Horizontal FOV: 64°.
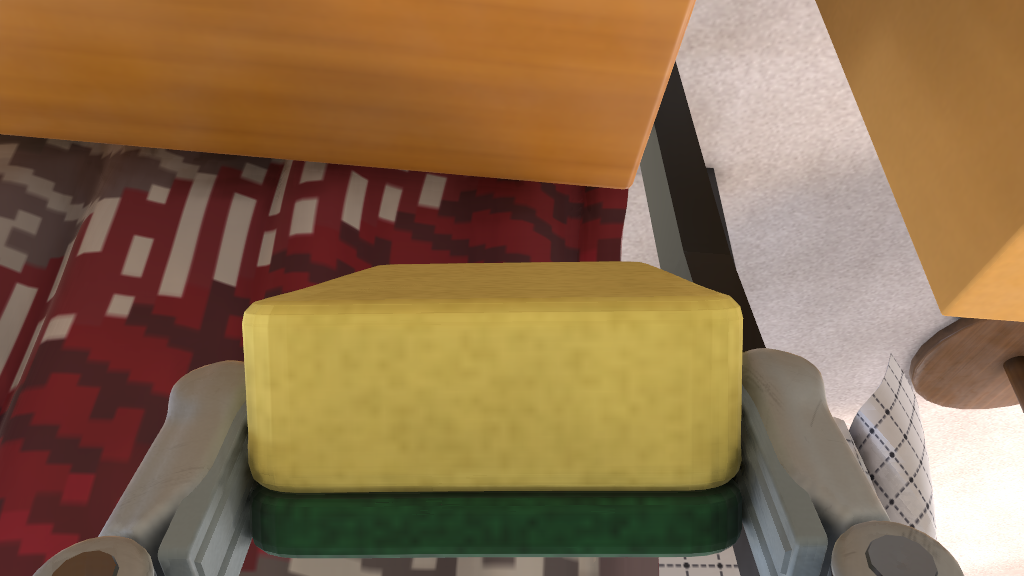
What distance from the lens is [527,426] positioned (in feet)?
0.32

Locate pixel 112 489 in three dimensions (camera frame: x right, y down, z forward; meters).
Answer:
(-0.132, 0.067, 0.272)

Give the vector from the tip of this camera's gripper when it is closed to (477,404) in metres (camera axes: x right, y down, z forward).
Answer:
(-0.002, -0.003, -0.020)

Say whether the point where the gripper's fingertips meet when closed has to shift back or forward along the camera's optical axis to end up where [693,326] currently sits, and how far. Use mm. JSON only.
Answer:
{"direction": "back", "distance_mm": 22}

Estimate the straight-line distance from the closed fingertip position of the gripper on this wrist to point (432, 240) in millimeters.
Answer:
255

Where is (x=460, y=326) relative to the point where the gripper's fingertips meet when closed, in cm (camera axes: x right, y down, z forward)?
(-0.4, -1.3, -2.1)

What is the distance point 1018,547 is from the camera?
2854 millimetres

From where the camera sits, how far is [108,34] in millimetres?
282

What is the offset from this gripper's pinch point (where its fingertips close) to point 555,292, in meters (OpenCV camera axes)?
(0.008, -0.017, -0.011)

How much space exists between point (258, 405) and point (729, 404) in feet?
0.19

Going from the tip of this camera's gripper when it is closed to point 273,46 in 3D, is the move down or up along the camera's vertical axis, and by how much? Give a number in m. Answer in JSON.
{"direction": "up", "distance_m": 0.101}

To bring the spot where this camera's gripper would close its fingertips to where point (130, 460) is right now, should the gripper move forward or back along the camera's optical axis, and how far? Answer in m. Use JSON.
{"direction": "forward", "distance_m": 0.161}

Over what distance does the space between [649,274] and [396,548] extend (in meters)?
0.07

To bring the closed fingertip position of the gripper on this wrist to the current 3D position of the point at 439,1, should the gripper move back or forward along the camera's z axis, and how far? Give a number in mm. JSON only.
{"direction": "forward", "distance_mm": 154}

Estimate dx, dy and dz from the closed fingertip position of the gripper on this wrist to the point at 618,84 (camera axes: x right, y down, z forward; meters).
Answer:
(0.041, -0.092, 0.181)

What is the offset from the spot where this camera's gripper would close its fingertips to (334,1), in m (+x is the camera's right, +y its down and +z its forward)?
(-0.057, -0.112, 0.153)

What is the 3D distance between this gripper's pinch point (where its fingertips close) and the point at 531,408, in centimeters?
2.1

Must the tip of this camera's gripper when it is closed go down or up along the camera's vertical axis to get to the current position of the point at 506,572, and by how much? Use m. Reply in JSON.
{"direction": "down", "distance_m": 0.076}

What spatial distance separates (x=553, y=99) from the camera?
0.30 metres

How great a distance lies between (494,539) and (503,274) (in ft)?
0.19
